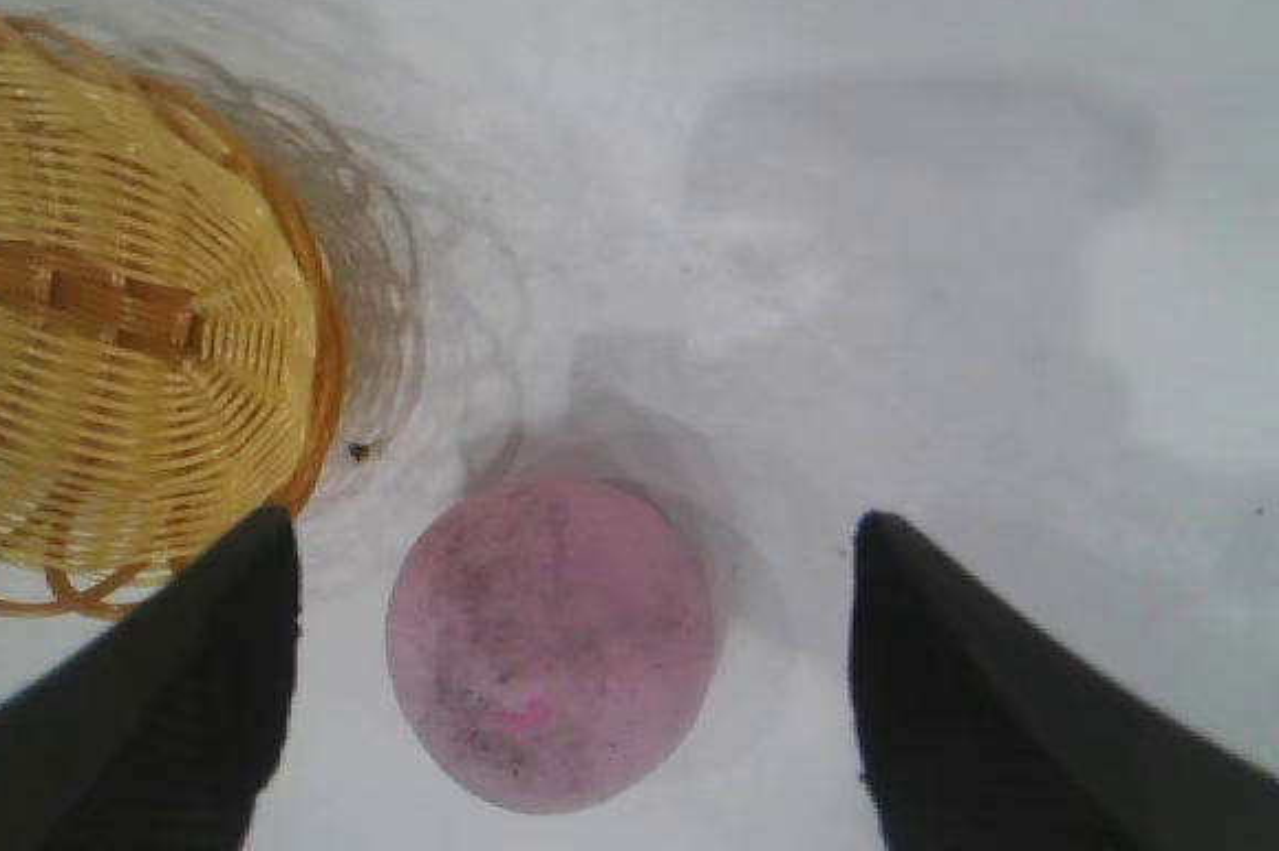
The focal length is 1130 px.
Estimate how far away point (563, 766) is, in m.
0.200
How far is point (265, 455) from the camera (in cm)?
24.1
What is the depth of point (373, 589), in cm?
25.5
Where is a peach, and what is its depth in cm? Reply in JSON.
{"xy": [554, 642], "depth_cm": 19.7}
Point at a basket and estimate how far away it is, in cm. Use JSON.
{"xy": [76, 367], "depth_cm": 26.2}
